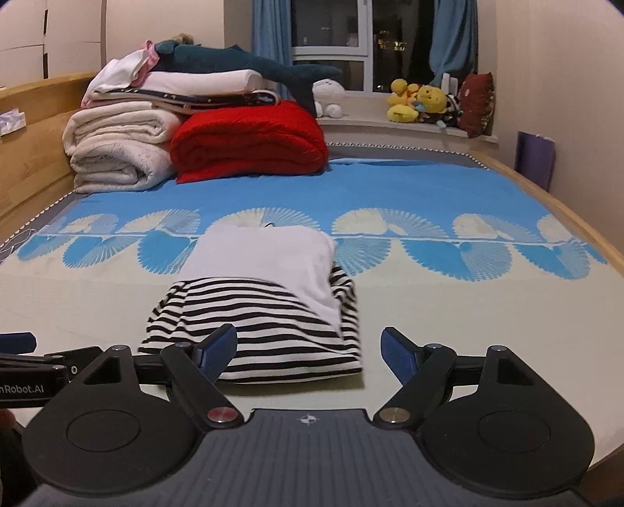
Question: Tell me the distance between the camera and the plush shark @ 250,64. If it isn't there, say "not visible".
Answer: 0.97 metres

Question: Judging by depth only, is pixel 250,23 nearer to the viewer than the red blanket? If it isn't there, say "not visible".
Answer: no

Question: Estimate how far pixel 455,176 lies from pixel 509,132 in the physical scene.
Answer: 0.61 metres

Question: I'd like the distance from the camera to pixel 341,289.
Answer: 0.41 metres

